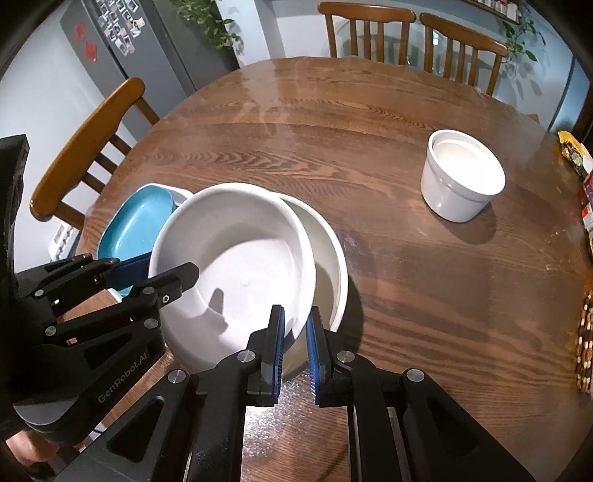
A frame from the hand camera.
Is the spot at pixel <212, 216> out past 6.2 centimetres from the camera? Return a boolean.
True
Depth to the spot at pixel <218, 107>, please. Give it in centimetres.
~35.7 centimetres
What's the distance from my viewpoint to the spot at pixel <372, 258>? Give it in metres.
~0.193 metres
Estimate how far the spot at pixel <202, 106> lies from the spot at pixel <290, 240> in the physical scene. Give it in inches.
~16.7 inches
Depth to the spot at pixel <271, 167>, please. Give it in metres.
~0.257 metres
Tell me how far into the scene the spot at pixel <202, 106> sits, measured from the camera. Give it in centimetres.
~37.8 centimetres
